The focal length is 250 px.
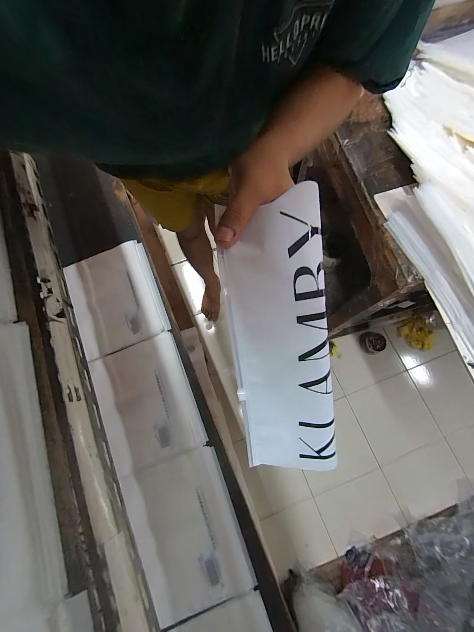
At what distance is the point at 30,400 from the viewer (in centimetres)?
29.7

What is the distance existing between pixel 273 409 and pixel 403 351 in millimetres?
1085

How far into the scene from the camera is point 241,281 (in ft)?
0.615

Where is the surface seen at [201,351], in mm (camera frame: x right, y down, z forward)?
(-163, 161, 1131)

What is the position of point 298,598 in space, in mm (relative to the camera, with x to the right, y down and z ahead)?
(207, 942, 821)

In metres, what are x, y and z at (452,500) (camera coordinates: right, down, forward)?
(0.801, 0.687, 0.915)

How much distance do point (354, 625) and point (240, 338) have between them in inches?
44.40

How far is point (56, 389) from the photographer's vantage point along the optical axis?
0.314 metres

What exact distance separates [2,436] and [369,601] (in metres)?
1.154

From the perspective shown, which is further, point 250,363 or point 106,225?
point 106,225

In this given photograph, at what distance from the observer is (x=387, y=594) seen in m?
0.792

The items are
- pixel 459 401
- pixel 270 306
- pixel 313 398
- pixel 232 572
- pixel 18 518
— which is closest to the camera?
pixel 270 306

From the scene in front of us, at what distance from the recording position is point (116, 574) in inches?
10.11

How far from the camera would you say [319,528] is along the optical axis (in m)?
0.935

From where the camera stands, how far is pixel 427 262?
0.352 metres

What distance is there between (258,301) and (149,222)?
1.236m

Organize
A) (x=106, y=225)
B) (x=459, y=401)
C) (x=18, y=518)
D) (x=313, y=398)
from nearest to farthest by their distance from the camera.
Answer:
(x=313, y=398) < (x=18, y=518) < (x=106, y=225) < (x=459, y=401)

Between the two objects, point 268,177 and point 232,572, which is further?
point 232,572

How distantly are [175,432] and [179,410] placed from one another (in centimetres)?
5.2

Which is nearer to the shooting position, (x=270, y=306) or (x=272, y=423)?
(x=270, y=306)

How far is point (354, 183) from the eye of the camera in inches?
16.74

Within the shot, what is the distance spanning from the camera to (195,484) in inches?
23.17

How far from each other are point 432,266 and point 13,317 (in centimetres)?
57.7
